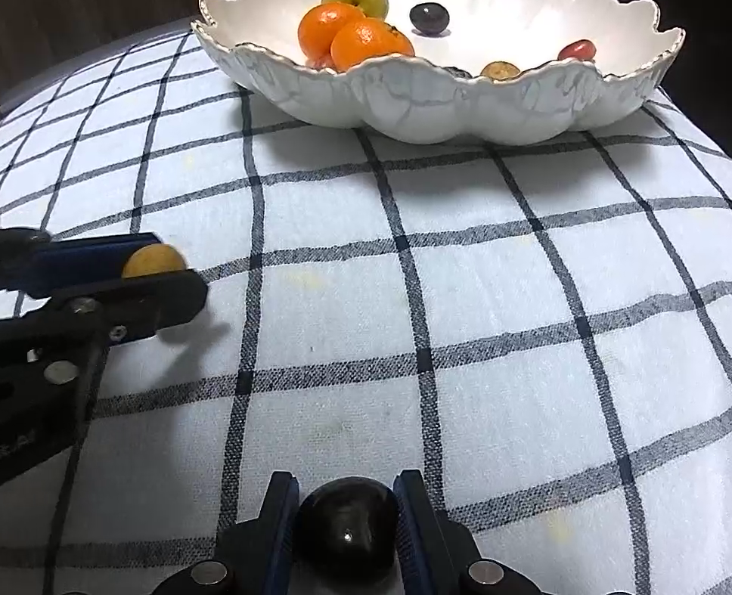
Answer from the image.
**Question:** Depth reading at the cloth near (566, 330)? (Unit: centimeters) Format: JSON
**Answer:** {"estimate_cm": 15.5}

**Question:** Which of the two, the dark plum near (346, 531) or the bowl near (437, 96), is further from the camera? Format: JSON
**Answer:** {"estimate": "bowl"}

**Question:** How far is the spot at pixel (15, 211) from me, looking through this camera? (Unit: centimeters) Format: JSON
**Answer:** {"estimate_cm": 22.6}

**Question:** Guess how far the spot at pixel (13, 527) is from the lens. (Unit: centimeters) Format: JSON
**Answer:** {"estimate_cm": 11.5}

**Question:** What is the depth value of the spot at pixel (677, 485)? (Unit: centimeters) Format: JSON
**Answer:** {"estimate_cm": 11.5}

